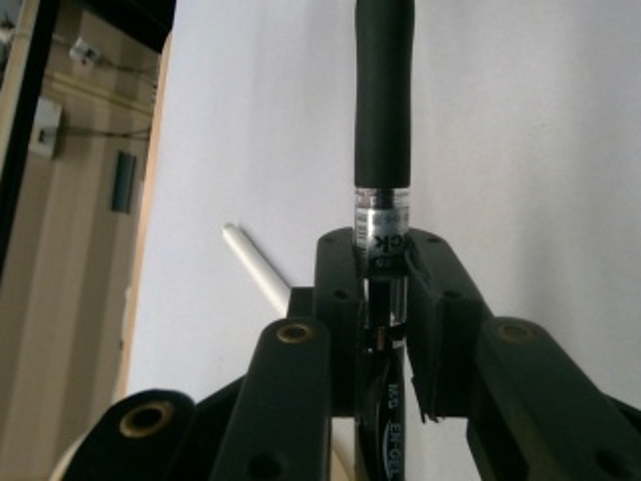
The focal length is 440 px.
Quick check: how far is the spot at pixel 267,247 from the black pen @ 381,129? Measure in inches. A rough figure will do. Write numbers in words. Eight inches.
Check whether the distance from the camera to the spot at pixel 445,197 is below 13 inches. Yes.
does the spot at pixel 9,435 sit further than 94 inches away from the lens No.
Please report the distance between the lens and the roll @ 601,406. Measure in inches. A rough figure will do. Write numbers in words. Roll not visible.
